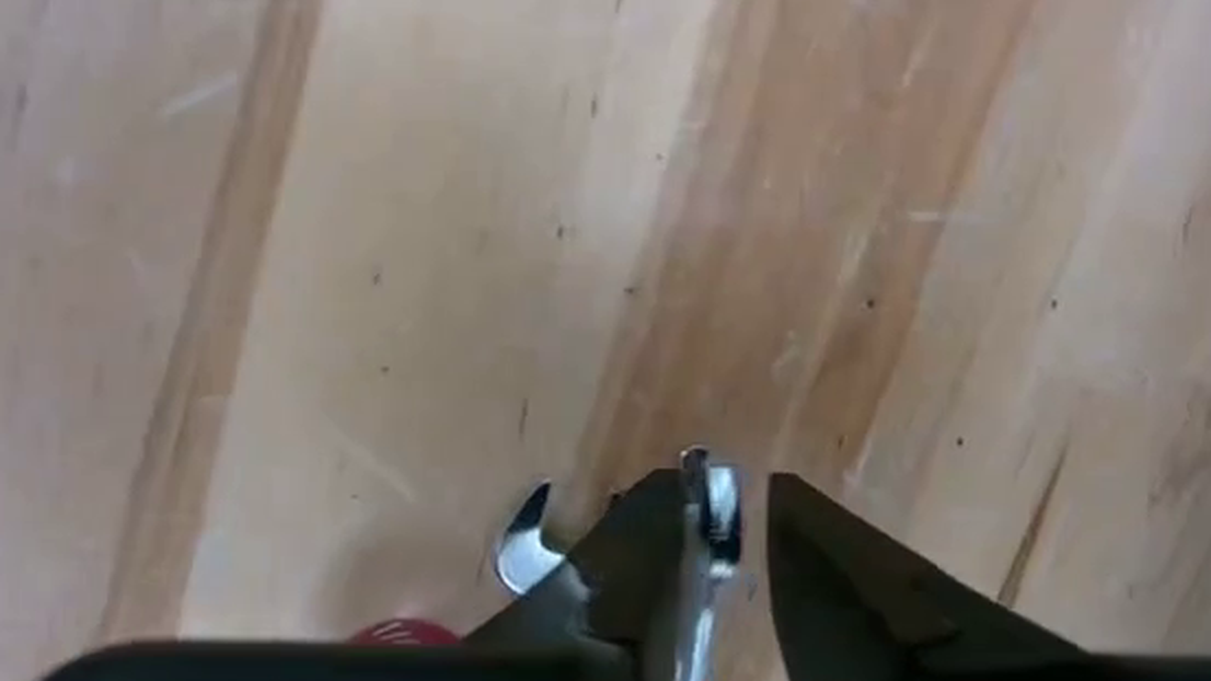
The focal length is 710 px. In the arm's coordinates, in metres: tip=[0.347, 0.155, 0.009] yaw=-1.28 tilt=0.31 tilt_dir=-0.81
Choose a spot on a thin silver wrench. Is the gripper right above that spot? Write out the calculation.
Thin silver wrench: pixel (701, 524)
Where the gripper would land: (718, 484)
Offset right in the picture ≈ -0.003 m
Offset up in the picture ≈ -0.006 m
Picture right, in the arm's axes = (cos(yaw), sin(yaw)) = (cos(-1.28), sin(-1.28)) = (0.287, -0.958)
Picture up, in the arm's axes = (-sin(yaw), cos(yaw)) = (0.958, 0.287)
Move = offset right * picture right + offset up * picture up = -0.003 * (0.287, -0.958) + (-0.006) * (0.958, 0.287) = (-0.007, 0.001) m
Goal = tip + move = (0.347, 0.155) + (-0.007, 0.001) = (0.340, 0.156) m
Distance to move = sqrt((-0.007)^2 + 0.001^2) = 0.007 m
Lined up (within 0.02 m)? 0.007 < 0.02, so yes
